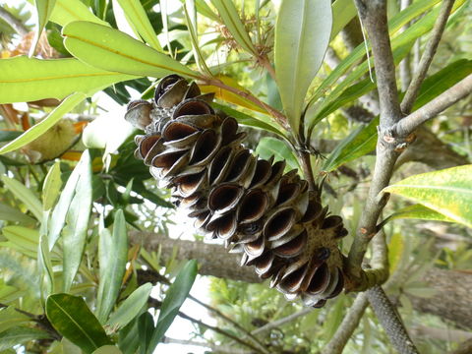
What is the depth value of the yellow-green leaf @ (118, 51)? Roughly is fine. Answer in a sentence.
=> The camera is 363mm from the yellow-green leaf @ (118, 51).
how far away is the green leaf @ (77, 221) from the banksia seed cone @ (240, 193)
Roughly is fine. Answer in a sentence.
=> It's about 156mm.
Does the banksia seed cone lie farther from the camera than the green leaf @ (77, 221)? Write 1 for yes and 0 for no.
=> 0
